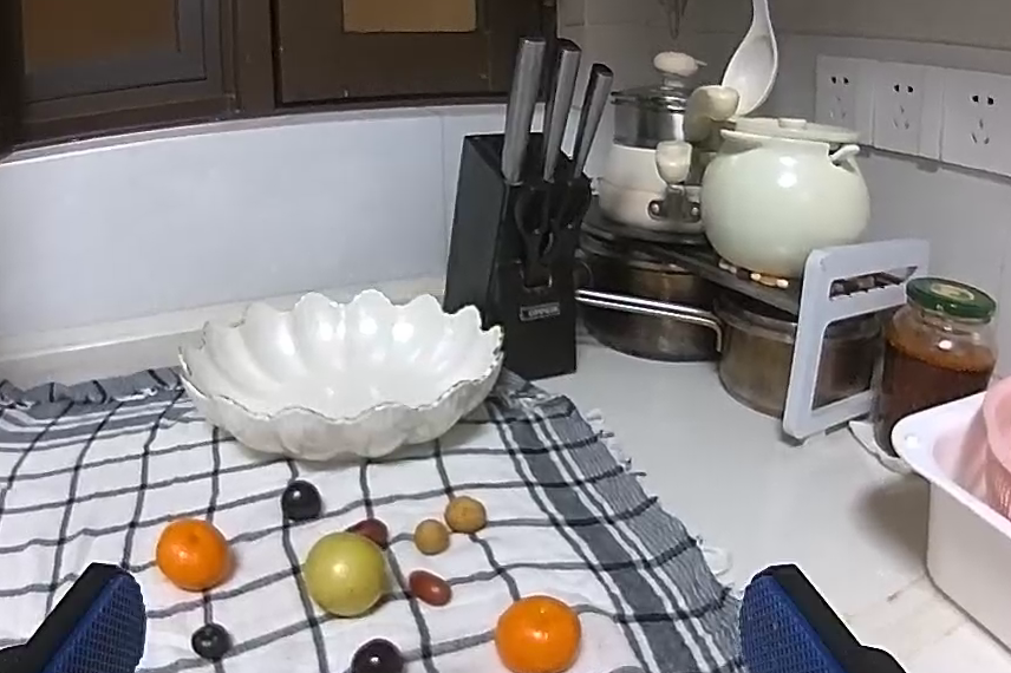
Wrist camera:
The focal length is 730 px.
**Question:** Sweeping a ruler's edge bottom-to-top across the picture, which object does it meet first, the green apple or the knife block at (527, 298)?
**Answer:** the green apple

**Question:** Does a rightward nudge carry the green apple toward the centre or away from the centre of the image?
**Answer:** toward the centre

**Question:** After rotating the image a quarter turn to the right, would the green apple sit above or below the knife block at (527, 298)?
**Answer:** above

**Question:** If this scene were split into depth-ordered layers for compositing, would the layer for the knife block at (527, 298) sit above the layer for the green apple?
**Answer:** no

